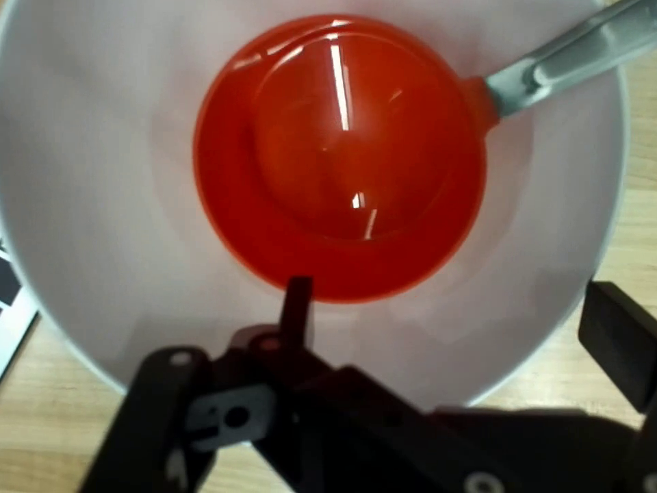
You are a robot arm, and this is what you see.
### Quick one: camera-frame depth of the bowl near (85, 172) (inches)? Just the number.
6.7

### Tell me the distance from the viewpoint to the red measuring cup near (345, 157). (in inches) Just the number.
8.0

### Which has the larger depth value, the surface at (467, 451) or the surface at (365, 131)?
surface at (365, 131)

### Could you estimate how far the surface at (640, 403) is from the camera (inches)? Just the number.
5.0

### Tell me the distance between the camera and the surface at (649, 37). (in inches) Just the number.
5.3

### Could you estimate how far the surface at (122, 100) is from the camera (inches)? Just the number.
6.9

